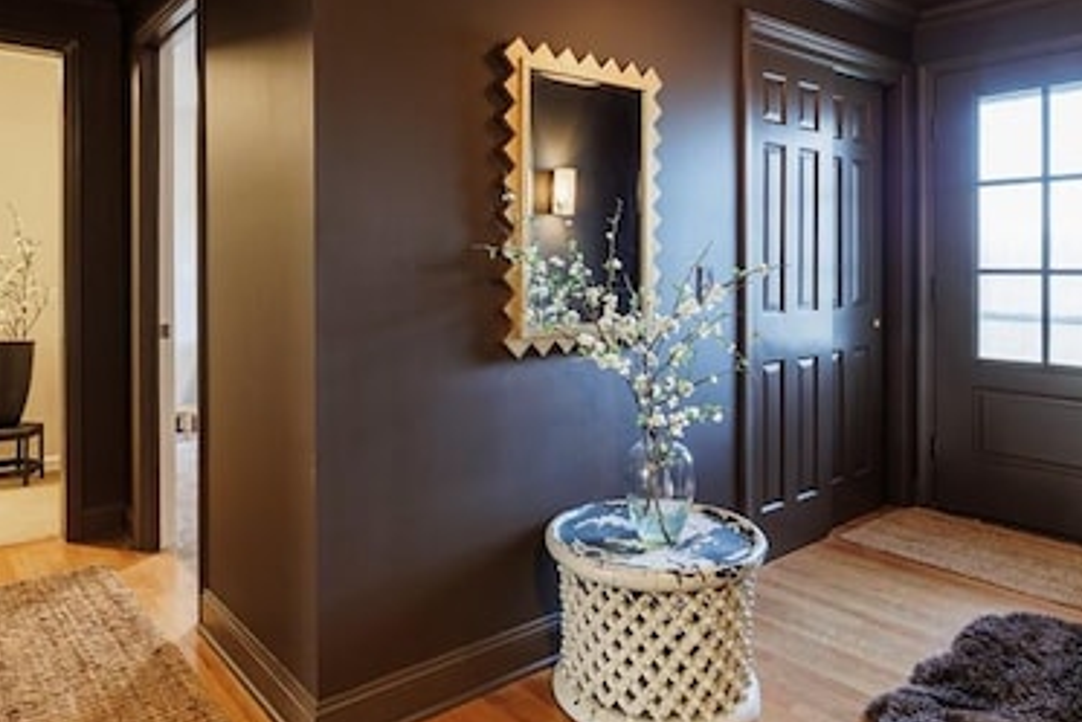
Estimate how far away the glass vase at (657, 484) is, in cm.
234.8
